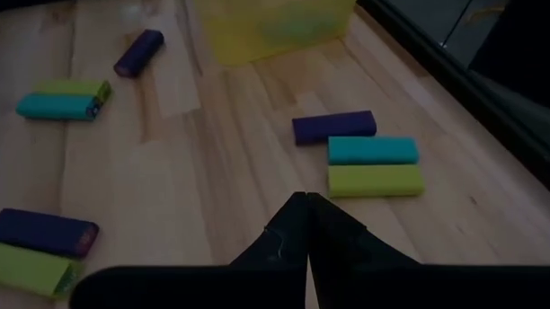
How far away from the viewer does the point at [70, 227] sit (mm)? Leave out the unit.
218
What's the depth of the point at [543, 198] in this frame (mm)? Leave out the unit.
232
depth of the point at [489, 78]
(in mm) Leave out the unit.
1408
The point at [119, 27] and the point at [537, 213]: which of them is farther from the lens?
point at [119, 27]
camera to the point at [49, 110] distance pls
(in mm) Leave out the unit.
292
